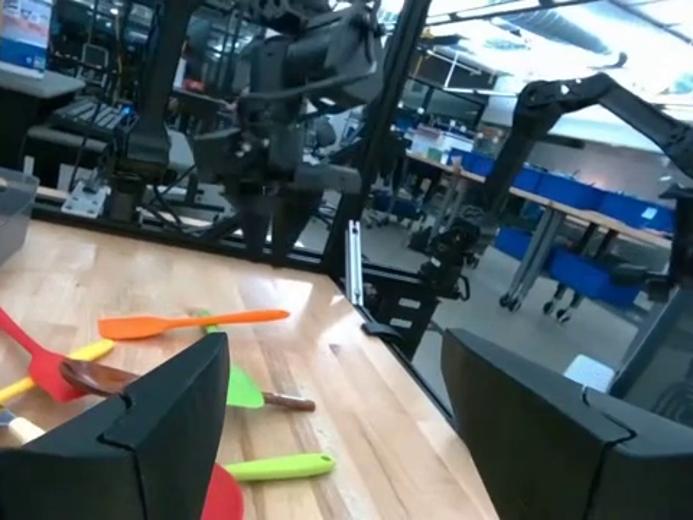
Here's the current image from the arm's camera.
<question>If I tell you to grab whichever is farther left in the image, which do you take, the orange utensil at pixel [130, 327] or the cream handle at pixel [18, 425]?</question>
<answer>the cream handle</answer>
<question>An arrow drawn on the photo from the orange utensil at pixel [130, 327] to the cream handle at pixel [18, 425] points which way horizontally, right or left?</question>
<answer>left</answer>
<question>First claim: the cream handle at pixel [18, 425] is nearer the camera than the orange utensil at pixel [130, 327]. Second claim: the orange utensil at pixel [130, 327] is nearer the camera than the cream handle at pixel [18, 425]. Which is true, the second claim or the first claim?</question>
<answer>the first claim</answer>
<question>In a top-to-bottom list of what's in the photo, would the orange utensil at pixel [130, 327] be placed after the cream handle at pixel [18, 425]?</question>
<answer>no</answer>
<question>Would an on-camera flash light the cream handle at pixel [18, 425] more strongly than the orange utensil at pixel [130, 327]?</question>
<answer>yes</answer>
